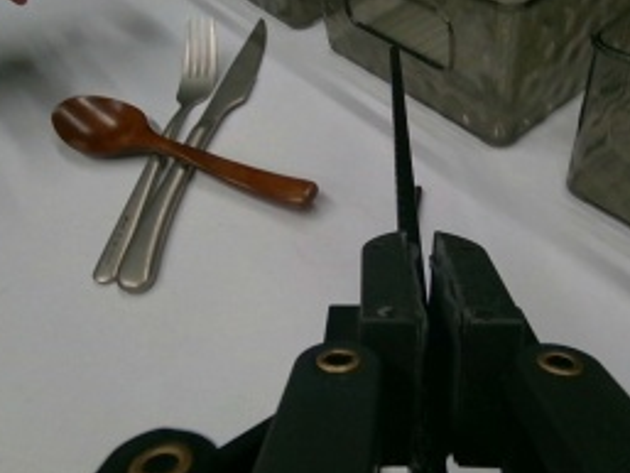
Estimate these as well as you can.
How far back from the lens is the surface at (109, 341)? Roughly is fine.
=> I'd estimate 9 in.
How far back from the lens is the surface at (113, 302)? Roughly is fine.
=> I'd estimate 10 in.
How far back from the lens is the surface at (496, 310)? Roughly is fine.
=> I'd estimate 3 in.
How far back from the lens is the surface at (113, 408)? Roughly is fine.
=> I'd estimate 9 in.
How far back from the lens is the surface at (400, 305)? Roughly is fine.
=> I'd estimate 3 in.
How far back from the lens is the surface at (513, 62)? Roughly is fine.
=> I'd estimate 9 in.
